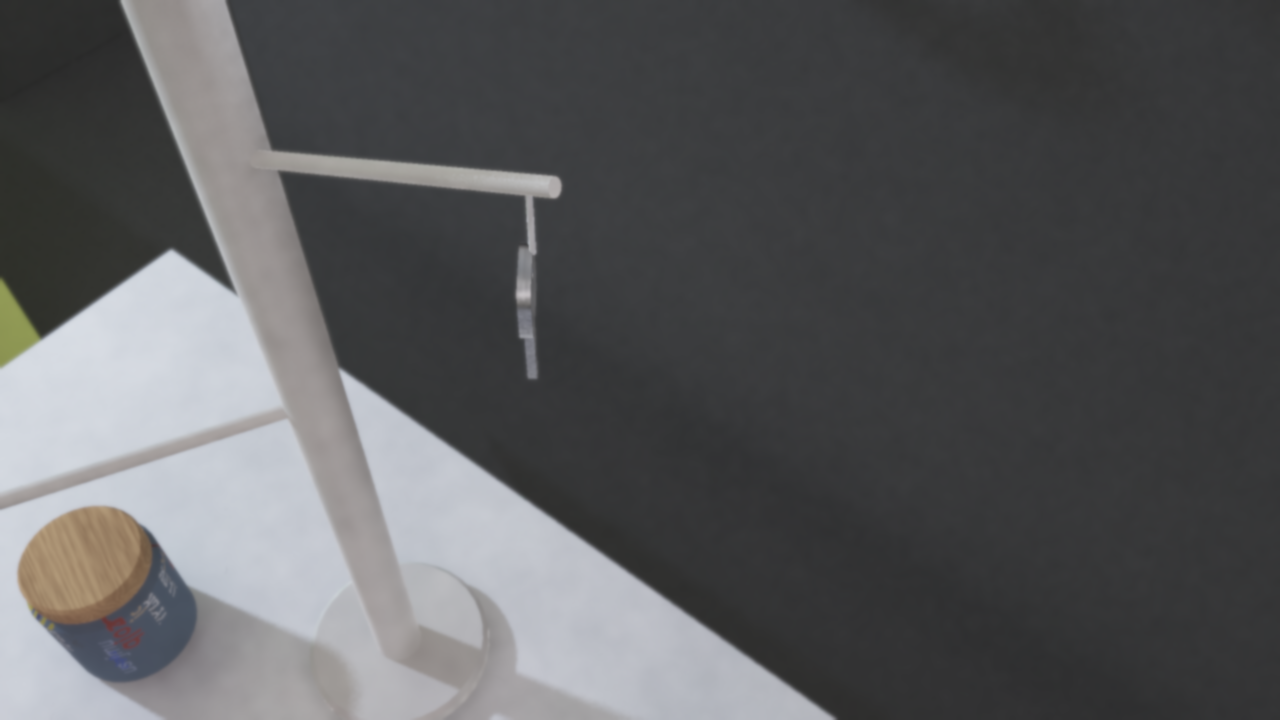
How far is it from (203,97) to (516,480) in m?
0.75

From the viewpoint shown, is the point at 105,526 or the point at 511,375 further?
the point at 511,375

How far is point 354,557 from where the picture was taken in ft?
1.75

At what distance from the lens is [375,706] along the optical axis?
619mm

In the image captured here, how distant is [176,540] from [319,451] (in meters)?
0.30

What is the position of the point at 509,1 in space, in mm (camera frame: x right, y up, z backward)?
(-71, 195, -593)

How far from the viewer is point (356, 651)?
0.64 meters

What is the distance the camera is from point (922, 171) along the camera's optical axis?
1.612ft

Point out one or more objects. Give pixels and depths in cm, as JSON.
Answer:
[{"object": "key", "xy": [527, 306], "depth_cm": 29.2}]

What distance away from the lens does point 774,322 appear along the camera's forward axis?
0.63m

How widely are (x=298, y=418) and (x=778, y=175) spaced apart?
0.865 feet

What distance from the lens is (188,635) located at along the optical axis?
25.35 inches

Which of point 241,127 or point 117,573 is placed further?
point 117,573

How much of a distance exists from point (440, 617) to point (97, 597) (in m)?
0.19

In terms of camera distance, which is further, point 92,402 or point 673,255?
point 92,402

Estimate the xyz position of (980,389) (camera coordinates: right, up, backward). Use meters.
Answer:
(0.175, -0.015, -0.559)

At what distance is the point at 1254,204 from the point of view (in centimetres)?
40.4

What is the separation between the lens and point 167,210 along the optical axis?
2053mm
